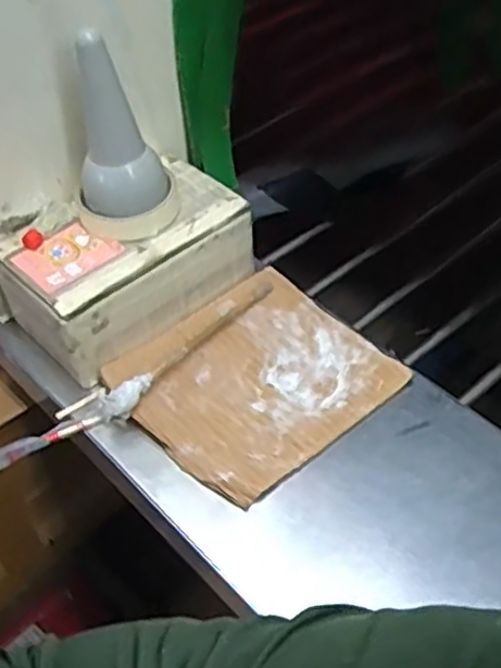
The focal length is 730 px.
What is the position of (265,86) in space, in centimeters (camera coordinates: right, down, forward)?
(1.9, -30.1, 91.6)

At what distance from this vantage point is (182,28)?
2.122 feet

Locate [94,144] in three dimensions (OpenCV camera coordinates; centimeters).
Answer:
(-12.3, -14.8, 58.9)

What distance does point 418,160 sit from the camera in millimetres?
809

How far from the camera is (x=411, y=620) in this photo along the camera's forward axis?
286 mm

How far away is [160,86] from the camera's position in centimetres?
66.7

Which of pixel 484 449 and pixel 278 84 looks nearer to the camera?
pixel 484 449

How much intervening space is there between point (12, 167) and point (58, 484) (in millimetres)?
373

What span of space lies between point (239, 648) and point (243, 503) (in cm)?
22.7

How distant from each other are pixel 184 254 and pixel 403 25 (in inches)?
21.47

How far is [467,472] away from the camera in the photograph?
54.5cm

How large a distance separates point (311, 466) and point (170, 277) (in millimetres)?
192

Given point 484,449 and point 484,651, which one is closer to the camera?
point 484,651

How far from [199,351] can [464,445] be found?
22.9 cm

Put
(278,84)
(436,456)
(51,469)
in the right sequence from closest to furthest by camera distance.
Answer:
(436,456) → (51,469) → (278,84)

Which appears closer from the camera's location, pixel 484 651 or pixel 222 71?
pixel 484 651

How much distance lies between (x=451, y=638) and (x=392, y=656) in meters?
0.024

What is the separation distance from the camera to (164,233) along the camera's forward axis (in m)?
0.610

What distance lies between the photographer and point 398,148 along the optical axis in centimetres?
79.2

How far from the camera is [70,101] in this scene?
0.597m

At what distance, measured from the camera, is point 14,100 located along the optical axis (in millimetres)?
538

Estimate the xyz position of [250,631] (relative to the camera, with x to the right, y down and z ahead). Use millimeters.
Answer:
(0, 131, 314)

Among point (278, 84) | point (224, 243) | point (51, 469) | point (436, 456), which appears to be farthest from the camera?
point (278, 84)
